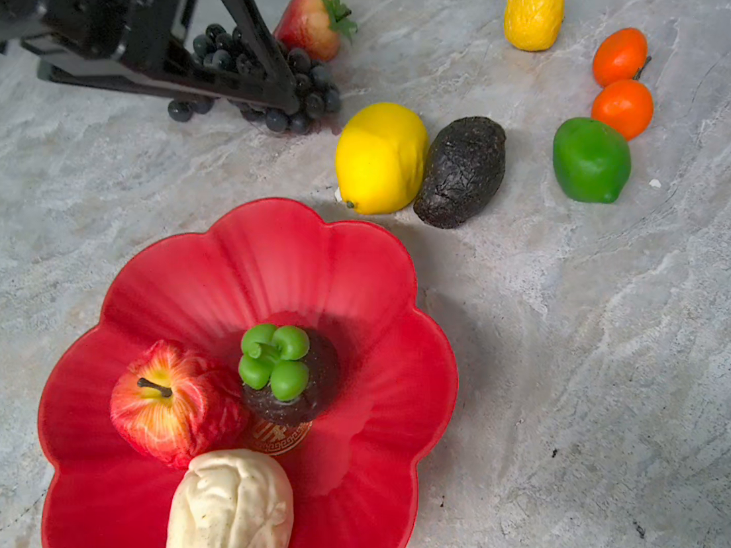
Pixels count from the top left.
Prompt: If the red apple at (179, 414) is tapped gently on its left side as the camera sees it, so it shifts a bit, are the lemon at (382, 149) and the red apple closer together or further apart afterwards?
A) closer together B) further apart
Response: A) closer together

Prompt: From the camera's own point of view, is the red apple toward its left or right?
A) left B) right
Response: A) left

